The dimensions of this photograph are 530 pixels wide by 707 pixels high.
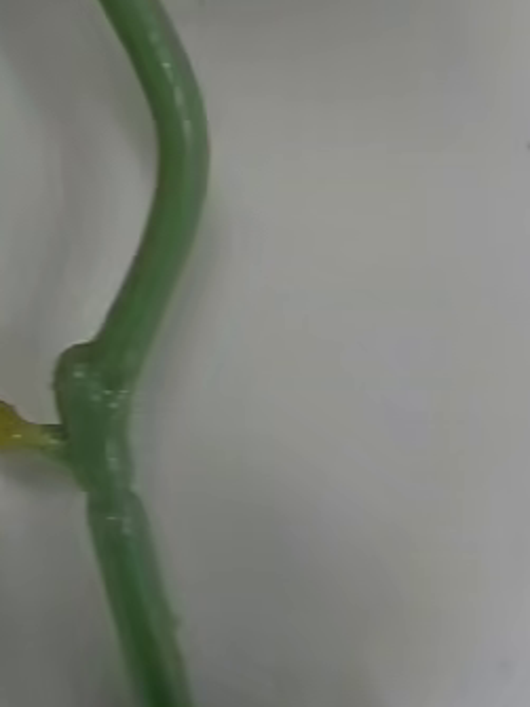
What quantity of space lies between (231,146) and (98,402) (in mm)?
28

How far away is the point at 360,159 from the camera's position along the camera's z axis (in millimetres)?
80

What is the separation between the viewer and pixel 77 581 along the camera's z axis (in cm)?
8.8

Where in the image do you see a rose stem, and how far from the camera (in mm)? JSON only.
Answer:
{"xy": [146, 560], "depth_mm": 88}

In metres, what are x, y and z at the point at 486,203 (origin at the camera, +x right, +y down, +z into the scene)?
(0.021, -0.014, 0.082)

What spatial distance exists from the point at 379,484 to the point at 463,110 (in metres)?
0.038

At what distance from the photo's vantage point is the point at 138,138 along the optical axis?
0.080 m

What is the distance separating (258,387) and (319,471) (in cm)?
1.1

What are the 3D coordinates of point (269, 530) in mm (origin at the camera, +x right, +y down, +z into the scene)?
(0, 19, 88)

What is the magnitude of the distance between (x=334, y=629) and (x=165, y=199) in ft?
0.163

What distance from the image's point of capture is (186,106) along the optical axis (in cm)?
7.9

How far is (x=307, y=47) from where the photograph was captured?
0.078 metres

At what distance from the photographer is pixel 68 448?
0.279ft

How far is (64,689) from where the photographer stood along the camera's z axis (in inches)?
3.60

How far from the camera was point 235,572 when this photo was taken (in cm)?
8.9
